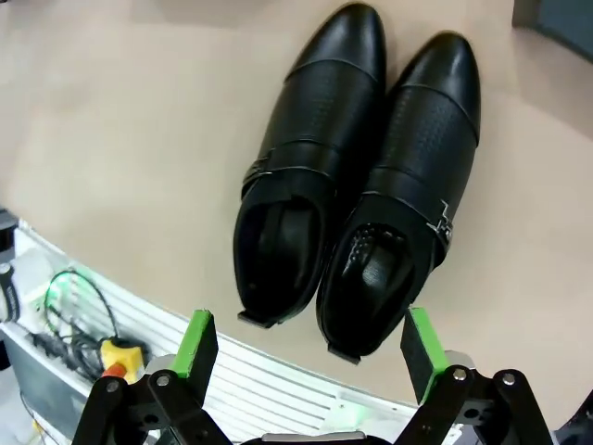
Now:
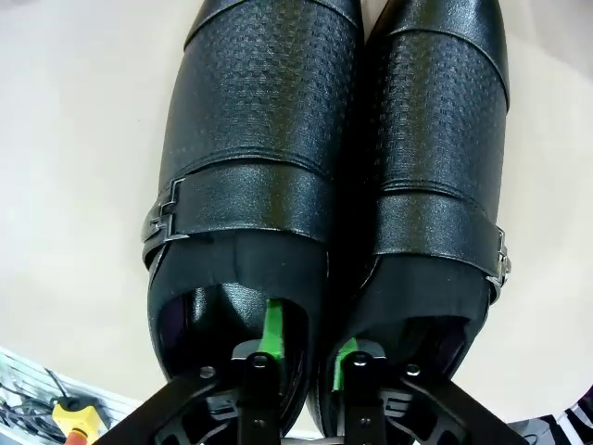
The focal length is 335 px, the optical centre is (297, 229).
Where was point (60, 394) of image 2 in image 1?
[112, 334]
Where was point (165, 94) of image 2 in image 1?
[269, 108]
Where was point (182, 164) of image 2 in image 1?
[275, 141]
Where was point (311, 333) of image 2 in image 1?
[321, 228]
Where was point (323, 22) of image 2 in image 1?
[358, 81]
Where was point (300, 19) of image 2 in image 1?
[346, 78]
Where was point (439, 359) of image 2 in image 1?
[394, 271]
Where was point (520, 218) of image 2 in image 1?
[493, 224]
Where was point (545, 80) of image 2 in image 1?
[520, 125]
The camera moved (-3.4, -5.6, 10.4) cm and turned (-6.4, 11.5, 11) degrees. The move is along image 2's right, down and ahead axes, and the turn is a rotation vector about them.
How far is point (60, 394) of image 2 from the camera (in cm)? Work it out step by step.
Same point in image 1: (112, 334)
Lens distortion: too large to triangulate
Estimated depth ≈ 43.9 cm
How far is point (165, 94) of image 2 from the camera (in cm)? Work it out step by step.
Same point in image 1: (269, 108)
Lens distortion: too large to triangulate
Estimated depth ≈ 16.4 cm
